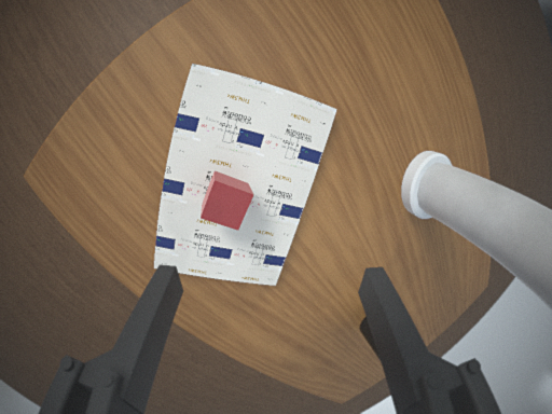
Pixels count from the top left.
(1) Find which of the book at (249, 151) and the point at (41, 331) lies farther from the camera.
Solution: The point at (41, 331)
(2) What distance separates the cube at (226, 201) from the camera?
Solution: About 190mm
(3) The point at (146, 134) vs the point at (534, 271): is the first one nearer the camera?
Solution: No
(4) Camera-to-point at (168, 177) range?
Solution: About 204mm
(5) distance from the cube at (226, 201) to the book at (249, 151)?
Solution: About 52mm
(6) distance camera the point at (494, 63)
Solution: About 1174mm
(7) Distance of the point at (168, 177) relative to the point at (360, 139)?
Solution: About 195mm
